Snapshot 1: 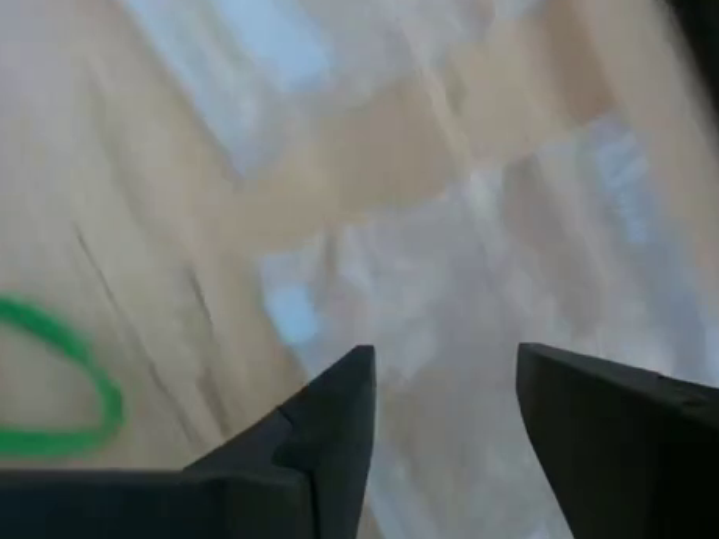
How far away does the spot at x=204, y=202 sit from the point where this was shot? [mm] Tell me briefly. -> I'd say 137 mm.
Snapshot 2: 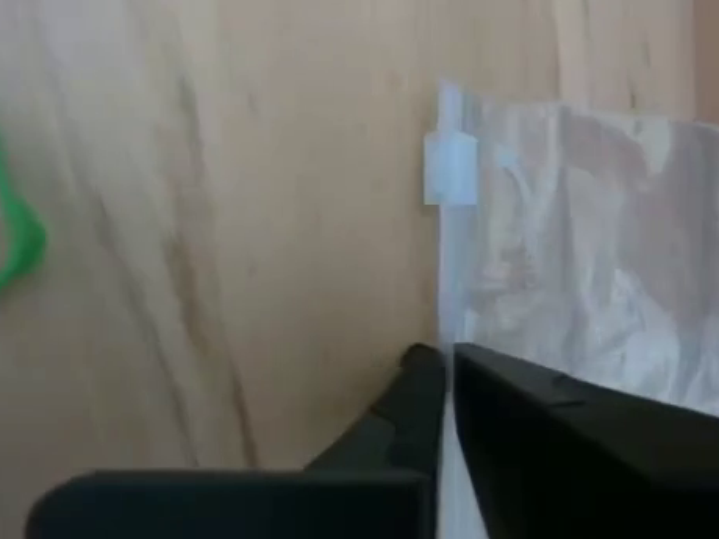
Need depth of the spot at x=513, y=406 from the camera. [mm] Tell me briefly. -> I'd say 73 mm.
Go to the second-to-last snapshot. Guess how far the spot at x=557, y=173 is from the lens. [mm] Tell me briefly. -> I'd estimate 183 mm.
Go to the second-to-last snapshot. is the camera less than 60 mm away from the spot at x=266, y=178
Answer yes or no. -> no
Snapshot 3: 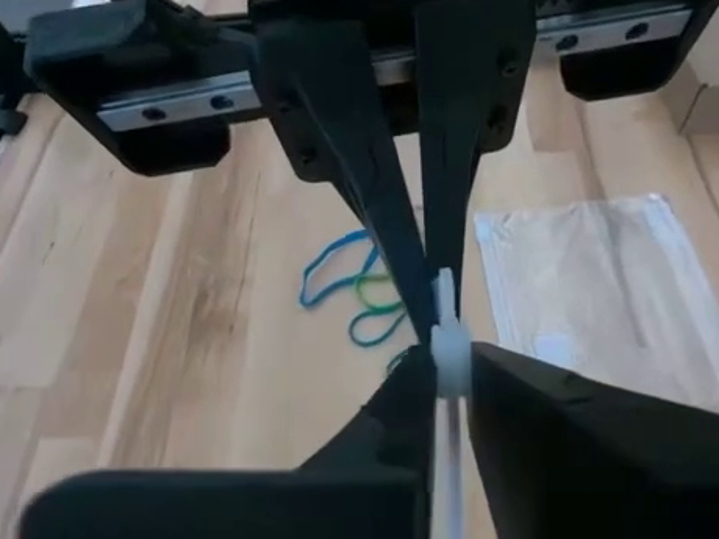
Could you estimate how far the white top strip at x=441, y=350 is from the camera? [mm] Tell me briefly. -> The camera is 102 mm from the white top strip at x=441, y=350.
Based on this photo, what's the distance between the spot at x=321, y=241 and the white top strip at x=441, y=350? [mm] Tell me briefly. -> approx 303 mm
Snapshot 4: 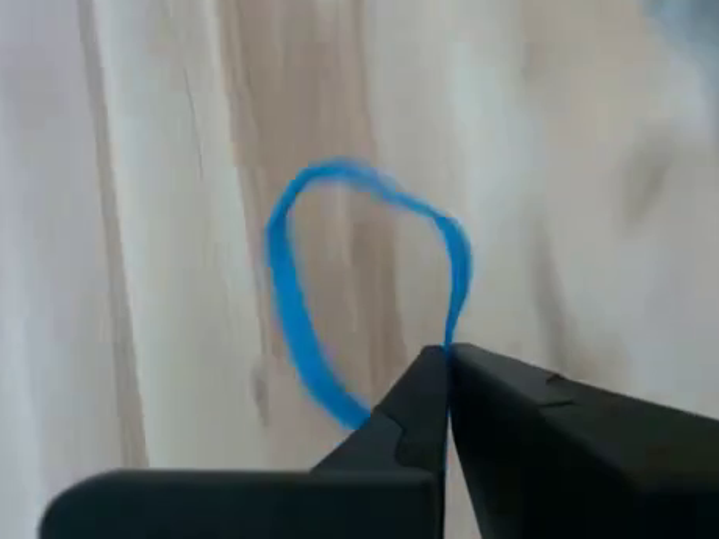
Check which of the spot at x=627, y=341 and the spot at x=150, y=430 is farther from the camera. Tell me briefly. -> The spot at x=150, y=430 is further away.
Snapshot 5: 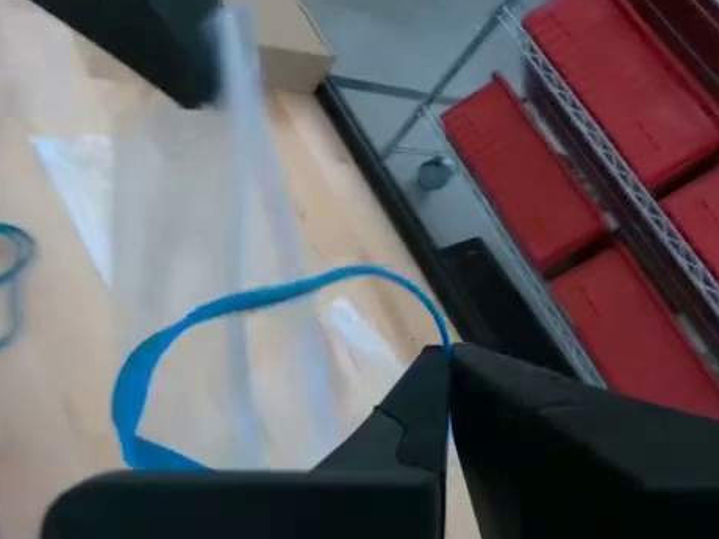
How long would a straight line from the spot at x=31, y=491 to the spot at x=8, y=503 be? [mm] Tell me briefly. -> The distance is about 9 mm.
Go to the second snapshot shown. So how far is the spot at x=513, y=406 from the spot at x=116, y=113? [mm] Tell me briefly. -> ~76 mm
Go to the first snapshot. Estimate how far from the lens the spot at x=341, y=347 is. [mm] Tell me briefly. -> Estimated at 142 mm.
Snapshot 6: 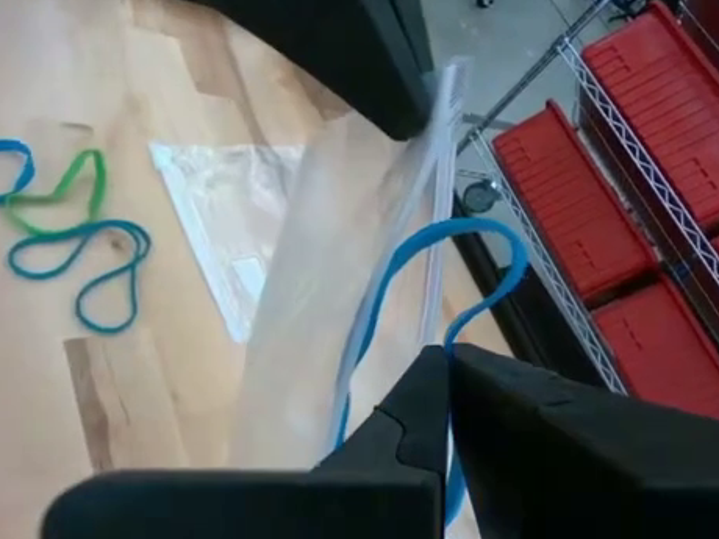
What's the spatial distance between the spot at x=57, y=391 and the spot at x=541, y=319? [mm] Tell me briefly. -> Estimated: 708 mm.
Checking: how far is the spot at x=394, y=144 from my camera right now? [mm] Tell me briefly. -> Close to 145 mm.
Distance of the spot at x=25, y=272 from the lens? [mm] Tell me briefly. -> I'd estimate 288 mm.
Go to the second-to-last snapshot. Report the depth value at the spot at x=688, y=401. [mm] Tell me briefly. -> Depth: 1097 mm.
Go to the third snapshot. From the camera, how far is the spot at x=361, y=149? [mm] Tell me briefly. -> Roughly 124 mm.
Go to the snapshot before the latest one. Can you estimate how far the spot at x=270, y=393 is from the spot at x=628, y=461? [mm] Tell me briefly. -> Best guess: 309 mm.
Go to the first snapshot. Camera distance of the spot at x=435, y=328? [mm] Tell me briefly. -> 153 mm.
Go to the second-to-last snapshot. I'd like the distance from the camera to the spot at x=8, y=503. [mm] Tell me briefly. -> Depth: 237 mm.
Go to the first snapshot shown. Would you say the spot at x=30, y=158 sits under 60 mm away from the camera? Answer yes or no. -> no
